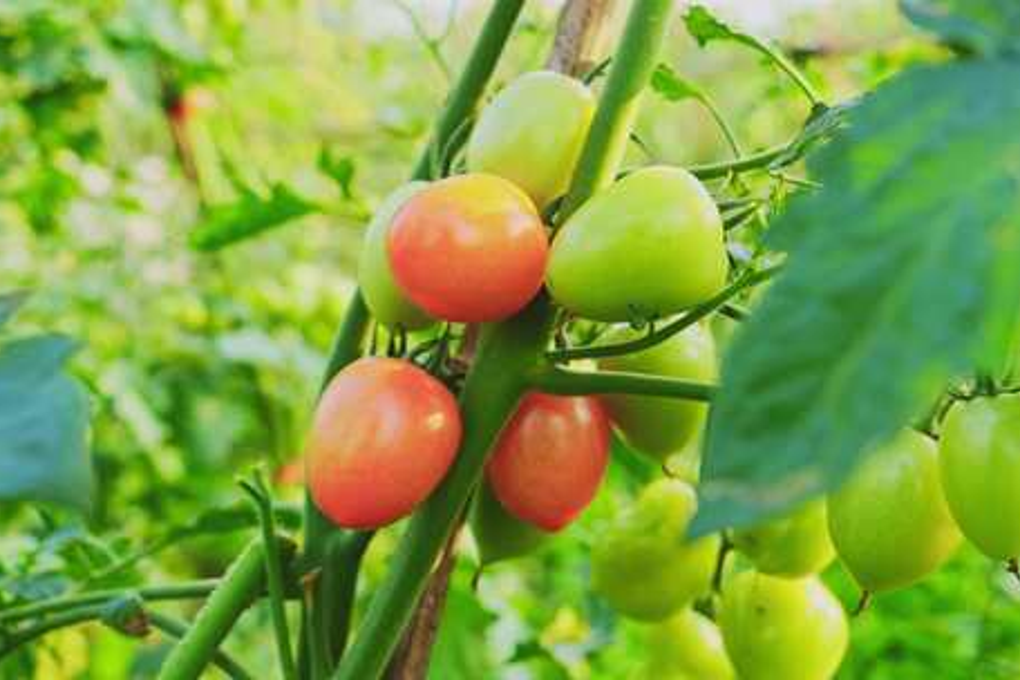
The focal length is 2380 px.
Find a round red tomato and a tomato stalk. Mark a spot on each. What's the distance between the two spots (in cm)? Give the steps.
Round red tomato: at (381, 441), depth ≈ 65.2 cm
Tomato stalk: at (672, 325), depth ≈ 65.0 cm
Offset across the image ≈ 8.6 cm
Depth offset = 65.2 - 65.0 = 0.2 cm
Distance = √(offset across the image² + depth offset²) = √(8.6² + 0.2²) = 8.6 cm
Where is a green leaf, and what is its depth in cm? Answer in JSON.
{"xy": [249, 215], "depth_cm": 88.5}
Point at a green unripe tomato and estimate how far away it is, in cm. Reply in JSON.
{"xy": [640, 249], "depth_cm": 62.7}
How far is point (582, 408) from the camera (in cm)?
71.3
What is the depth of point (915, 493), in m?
0.65
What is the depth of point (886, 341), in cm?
43.3
